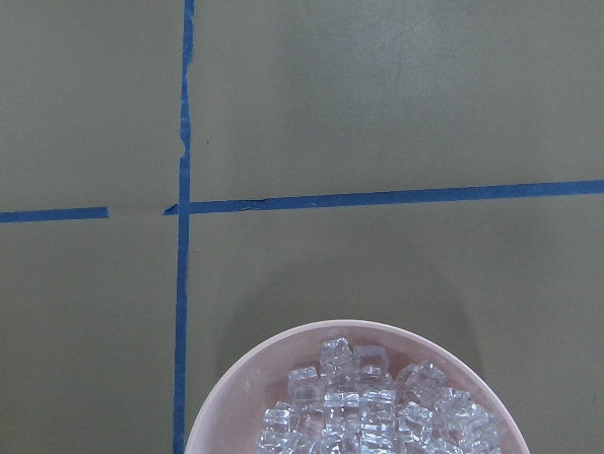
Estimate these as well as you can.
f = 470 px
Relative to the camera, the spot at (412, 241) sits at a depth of 37.1 cm.
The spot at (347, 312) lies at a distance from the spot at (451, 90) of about 19.7 cm.
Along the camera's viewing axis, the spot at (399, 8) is 39.4 cm out.
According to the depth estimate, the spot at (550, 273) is 34.9 cm from the camera.
